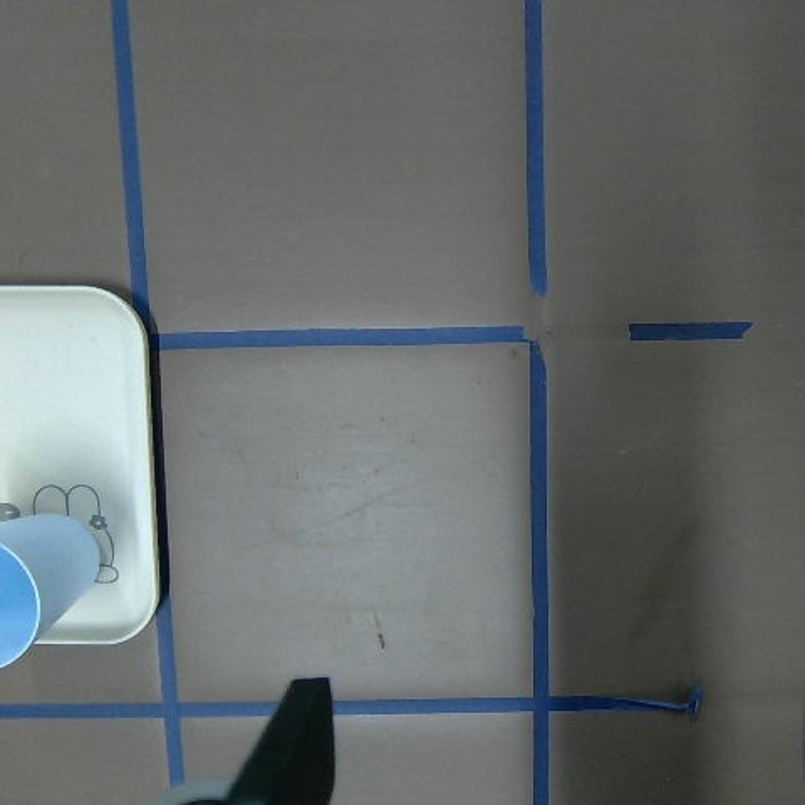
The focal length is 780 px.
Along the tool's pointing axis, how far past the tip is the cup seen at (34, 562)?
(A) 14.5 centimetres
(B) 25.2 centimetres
(B)

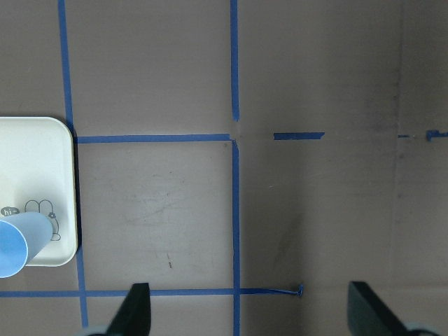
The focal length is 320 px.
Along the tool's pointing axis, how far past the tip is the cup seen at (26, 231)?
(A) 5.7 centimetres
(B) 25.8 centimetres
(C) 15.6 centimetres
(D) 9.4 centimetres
(B)

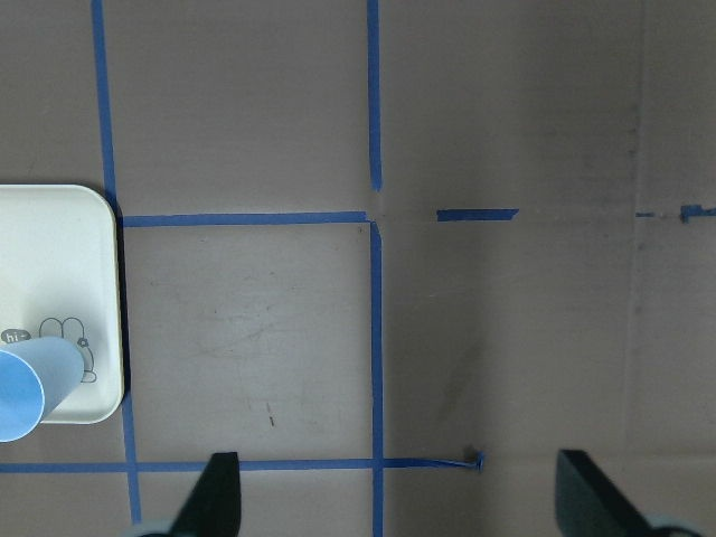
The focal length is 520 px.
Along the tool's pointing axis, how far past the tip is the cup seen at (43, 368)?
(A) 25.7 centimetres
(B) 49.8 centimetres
(A)

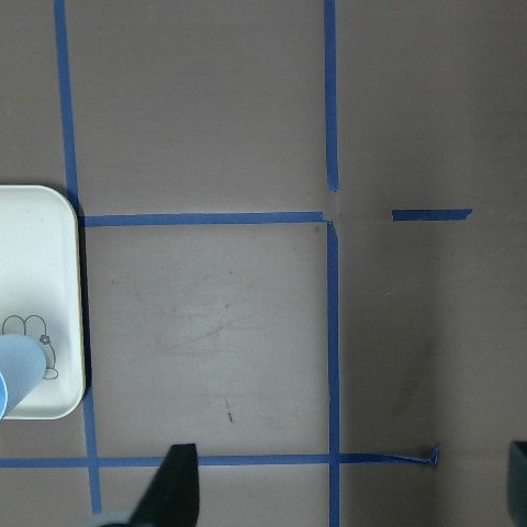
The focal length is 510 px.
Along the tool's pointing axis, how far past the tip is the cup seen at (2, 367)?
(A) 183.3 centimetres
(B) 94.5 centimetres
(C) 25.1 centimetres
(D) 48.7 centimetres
(C)

